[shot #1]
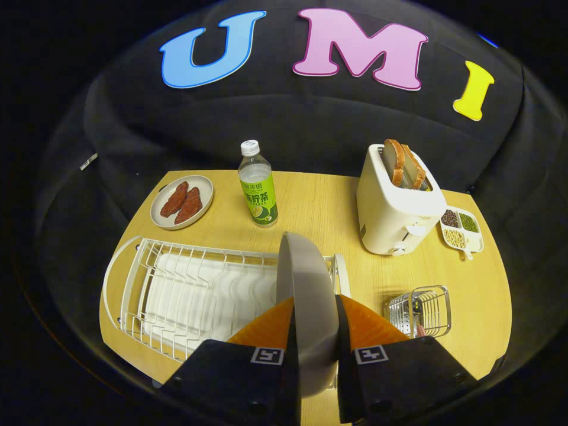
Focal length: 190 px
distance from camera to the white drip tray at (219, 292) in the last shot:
31.5 centimetres
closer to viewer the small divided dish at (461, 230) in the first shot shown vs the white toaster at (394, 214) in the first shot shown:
The white toaster
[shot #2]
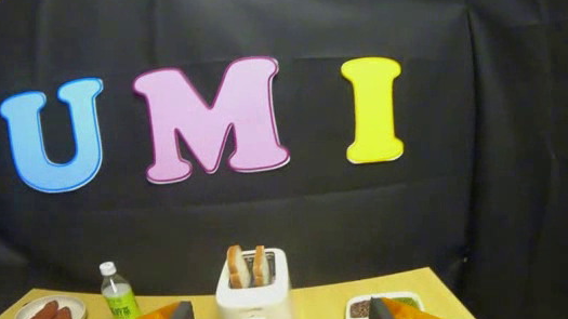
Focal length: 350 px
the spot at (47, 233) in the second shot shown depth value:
80.0 centimetres
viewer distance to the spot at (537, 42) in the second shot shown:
70.5 centimetres
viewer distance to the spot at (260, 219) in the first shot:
40.3 centimetres
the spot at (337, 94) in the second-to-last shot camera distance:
39.3 centimetres
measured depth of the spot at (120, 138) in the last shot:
79.8 centimetres
